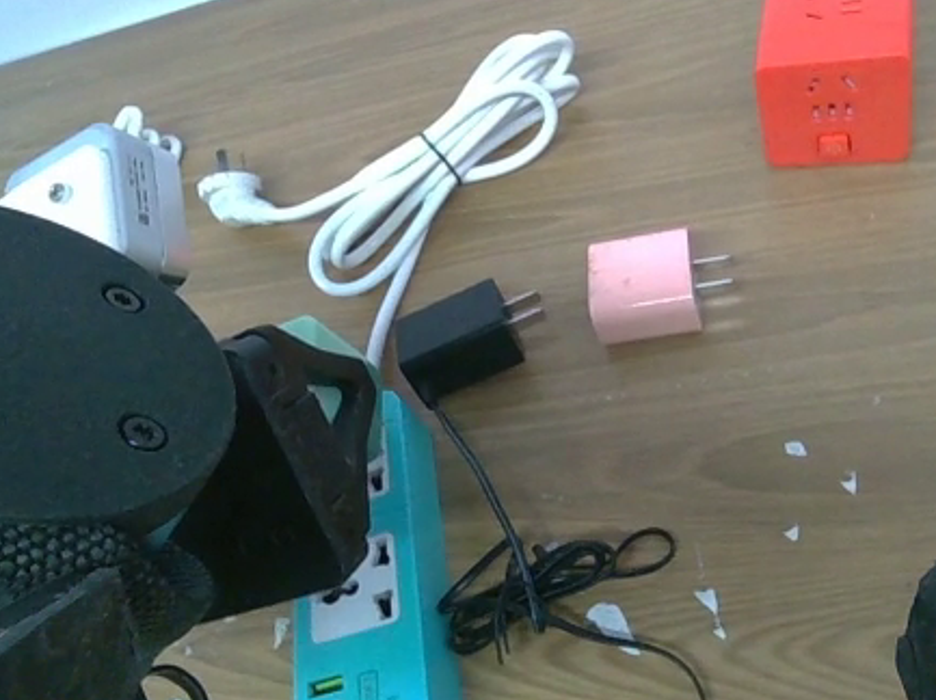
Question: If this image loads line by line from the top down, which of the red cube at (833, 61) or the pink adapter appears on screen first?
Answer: The red cube

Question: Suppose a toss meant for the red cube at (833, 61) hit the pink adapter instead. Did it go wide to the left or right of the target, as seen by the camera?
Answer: Left

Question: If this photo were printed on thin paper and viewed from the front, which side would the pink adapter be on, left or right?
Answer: Right

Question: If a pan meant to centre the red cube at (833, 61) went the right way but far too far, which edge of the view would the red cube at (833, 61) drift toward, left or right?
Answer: Left

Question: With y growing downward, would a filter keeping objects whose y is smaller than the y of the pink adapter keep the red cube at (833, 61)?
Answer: Yes

